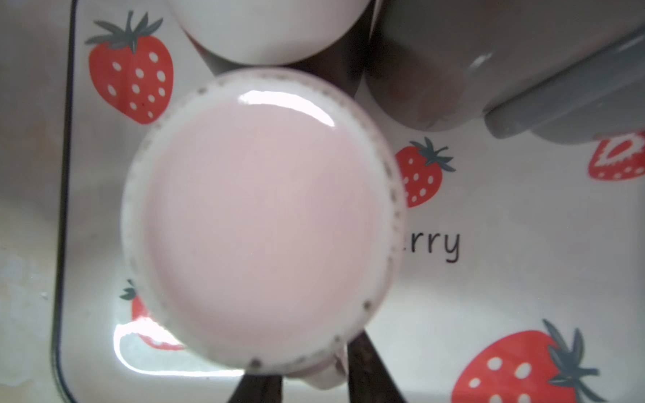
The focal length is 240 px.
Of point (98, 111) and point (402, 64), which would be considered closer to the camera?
point (402, 64)

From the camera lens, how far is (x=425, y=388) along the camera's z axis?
0.491 ft

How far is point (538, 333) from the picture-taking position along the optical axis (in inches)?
5.88

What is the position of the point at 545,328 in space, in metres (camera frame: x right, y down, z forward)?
(0.130, 0.069, 0.149)

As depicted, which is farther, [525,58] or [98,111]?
[98,111]

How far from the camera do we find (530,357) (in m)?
0.149

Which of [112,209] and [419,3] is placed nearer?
[419,3]

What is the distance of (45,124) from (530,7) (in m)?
0.245

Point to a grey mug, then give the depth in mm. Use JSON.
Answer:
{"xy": [420, 55], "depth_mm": 94}

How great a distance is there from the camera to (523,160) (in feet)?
0.489

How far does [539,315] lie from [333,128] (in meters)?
0.178

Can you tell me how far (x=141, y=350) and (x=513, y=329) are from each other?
0.223 metres

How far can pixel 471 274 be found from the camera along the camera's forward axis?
14.9cm

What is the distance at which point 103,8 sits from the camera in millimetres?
137

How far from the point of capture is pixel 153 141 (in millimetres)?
45

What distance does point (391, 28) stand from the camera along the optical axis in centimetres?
9.8

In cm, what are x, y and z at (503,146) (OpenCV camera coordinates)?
(10.8, -3.1, 14.9)

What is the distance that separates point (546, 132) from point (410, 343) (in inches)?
5.42
